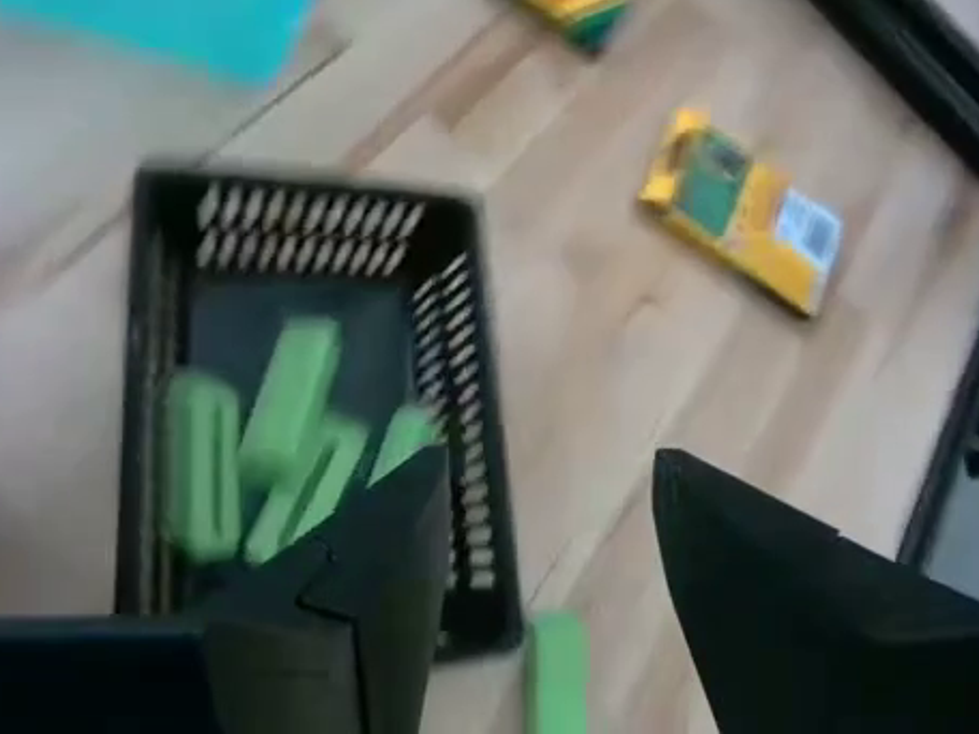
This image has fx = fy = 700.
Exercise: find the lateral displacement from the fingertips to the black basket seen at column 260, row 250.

3.7 inches to the left

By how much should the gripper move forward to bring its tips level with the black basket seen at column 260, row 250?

6.1 inches

